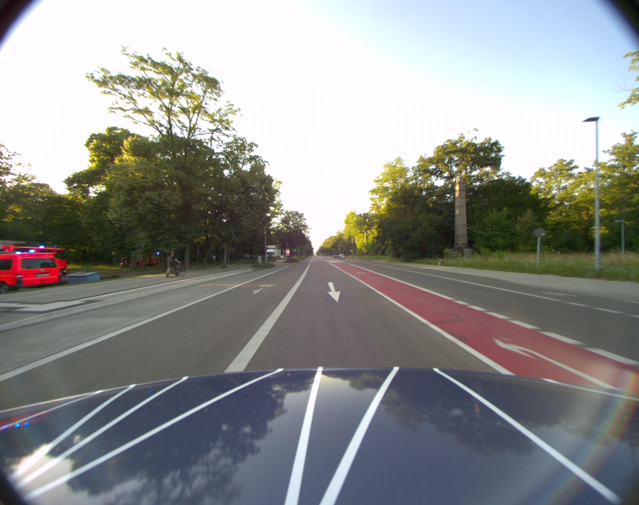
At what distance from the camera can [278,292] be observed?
10.3m

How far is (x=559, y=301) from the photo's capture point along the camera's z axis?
7.88m

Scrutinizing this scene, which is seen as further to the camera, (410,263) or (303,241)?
(303,241)

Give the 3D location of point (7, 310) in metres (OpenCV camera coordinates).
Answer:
(-9.98, 1.76, 7.15)

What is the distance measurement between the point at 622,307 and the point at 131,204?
1147 inches

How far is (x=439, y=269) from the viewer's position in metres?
21.8

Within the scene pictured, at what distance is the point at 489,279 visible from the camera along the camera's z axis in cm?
1372

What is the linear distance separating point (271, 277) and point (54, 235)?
41089mm

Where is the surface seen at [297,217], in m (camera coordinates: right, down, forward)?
(-5.18, -8.29, 49.11)

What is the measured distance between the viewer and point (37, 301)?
8.27 meters

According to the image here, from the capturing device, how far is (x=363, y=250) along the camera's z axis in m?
77.5

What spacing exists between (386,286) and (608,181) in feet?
173

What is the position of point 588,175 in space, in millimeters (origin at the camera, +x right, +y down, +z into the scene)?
(51035, -15230, 42829)

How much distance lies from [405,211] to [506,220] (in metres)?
12.0

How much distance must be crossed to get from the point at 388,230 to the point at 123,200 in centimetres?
3052

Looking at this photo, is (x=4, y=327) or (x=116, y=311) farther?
(x=116, y=311)

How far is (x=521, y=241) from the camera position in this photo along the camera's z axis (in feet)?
83.8

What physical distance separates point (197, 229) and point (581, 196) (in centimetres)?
6582

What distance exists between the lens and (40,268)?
12125 mm

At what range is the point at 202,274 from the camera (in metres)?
19.4

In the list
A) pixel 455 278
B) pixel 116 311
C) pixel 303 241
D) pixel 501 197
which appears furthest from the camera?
pixel 303 241

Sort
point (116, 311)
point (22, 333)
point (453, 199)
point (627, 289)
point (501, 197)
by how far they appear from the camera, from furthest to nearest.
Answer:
1. point (453, 199)
2. point (501, 197)
3. point (627, 289)
4. point (116, 311)
5. point (22, 333)

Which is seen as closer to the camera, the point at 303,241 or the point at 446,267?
the point at 446,267
